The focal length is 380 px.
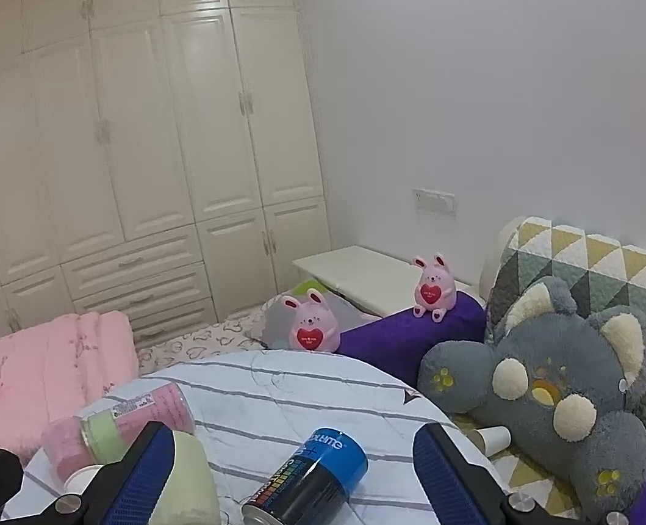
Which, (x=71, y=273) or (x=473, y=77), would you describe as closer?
(x=473, y=77)

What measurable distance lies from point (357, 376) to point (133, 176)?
69.63 inches

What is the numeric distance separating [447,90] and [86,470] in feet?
4.717

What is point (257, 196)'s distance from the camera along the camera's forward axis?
2128 millimetres

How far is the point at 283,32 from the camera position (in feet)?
6.445

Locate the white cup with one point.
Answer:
(82, 477)

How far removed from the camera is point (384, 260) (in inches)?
69.99

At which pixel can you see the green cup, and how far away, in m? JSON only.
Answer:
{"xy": [186, 499], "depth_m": 0.249}

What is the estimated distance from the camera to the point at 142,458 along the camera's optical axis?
8.1cm

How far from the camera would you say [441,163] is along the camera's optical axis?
4.474 ft

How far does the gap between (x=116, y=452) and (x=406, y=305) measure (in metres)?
1.084

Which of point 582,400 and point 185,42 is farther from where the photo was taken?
point 185,42

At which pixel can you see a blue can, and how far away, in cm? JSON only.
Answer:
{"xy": [307, 492], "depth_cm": 25.6}

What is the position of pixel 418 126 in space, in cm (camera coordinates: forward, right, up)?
(141.6, 38.5, 55.7)

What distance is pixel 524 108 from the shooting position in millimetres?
964

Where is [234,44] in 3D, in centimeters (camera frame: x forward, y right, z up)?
(186.2, -46.2, 127.1)

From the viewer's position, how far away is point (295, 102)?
82.84 inches

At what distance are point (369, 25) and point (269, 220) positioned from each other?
123.2cm

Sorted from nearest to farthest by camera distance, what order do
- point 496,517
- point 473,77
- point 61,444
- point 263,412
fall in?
point 496,517, point 61,444, point 263,412, point 473,77

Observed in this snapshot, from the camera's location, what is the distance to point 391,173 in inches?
65.48
